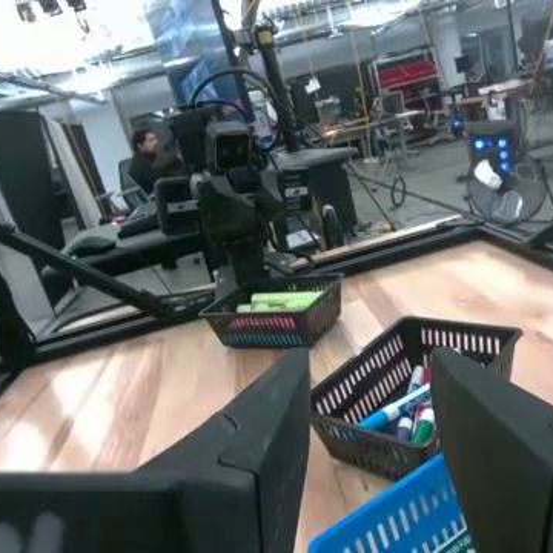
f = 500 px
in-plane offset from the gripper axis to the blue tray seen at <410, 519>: 3.4 cm right; 15.0 cm down
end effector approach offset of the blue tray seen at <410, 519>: 10.1 cm
